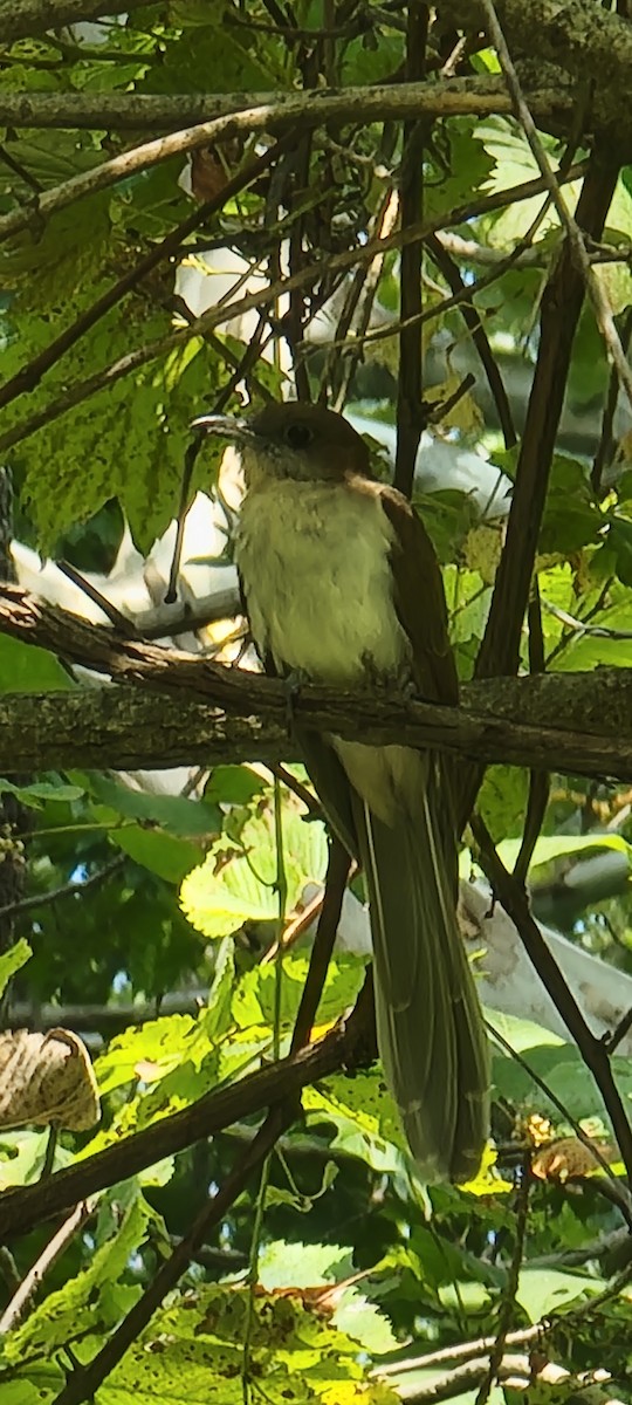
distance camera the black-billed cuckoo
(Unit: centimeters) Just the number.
85.7
